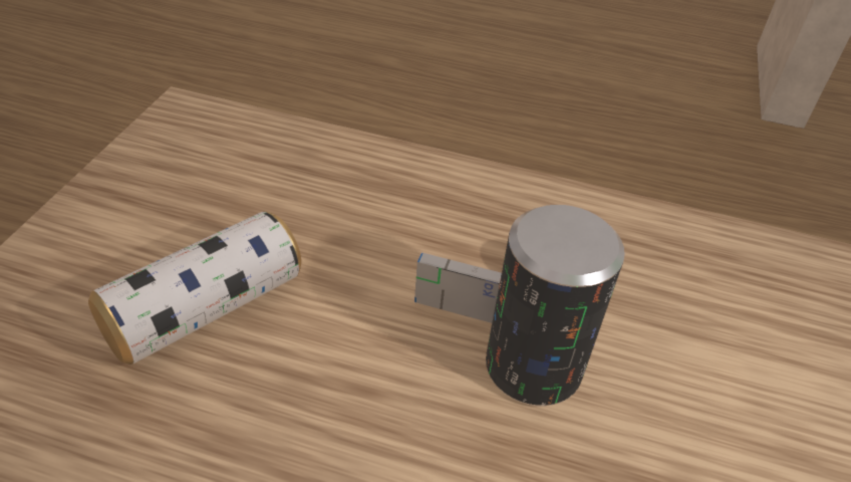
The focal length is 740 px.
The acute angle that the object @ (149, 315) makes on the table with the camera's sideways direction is 41°.
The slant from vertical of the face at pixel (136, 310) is 53°.
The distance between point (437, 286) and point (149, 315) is 19.1 centimetres.
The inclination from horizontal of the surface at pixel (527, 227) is 0°.
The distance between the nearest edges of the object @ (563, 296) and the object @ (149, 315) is 14.3 centimetres.
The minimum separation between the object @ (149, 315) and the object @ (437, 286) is 8.3 centimetres.
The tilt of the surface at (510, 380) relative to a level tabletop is 90°.
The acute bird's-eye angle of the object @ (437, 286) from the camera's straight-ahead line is 76°.
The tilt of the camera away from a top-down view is 46°.
